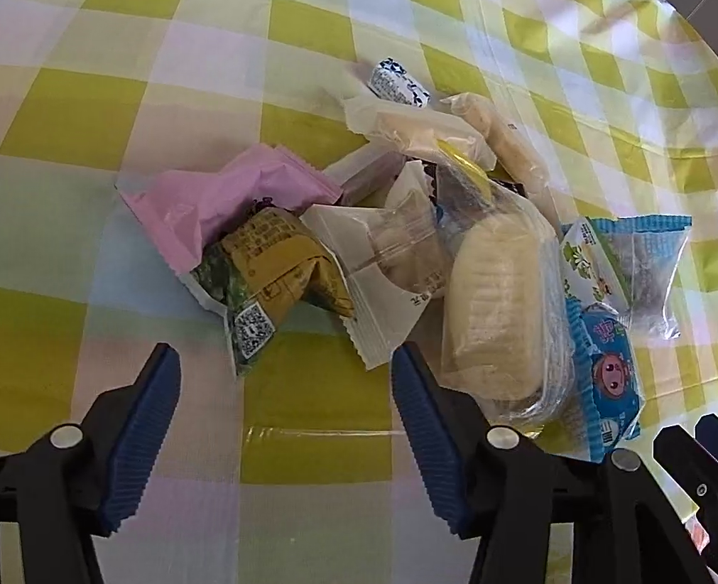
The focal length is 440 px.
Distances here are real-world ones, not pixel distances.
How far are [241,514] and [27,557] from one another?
0.298 feet

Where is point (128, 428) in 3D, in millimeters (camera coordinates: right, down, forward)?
(-45, 29, 77)

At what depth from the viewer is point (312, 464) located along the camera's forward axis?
0.143 m

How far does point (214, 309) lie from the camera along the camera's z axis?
0.144m

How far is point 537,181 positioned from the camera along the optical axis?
24.7 cm

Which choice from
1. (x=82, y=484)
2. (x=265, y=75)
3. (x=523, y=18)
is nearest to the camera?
(x=82, y=484)

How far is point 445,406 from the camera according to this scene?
0.094 m

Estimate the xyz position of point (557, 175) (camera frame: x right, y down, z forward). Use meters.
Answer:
(0.147, -0.080, 0.288)

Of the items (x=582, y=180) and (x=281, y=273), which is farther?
(x=582, y=180)

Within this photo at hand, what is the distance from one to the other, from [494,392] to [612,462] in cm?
5.5

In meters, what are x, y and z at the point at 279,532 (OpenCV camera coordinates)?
(-0.023, 0.081, 0.129)

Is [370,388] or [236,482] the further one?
[370,388]

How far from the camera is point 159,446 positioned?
9.2cm

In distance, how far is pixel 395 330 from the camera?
15.6cm

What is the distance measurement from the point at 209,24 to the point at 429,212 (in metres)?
0.164

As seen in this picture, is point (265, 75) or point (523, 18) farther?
point (523, 18)

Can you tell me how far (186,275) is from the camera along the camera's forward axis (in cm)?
14.4

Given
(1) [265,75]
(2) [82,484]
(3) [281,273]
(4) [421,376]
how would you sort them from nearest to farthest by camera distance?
(2) [82,484], (4) [421,376], (3) [281,273], (1) [265,75]

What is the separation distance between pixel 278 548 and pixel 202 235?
0.347 feet

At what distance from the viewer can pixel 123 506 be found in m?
0.067

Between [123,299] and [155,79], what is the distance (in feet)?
0.364

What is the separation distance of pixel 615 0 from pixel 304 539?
2.059 feet

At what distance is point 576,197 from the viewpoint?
29.0 centimetres
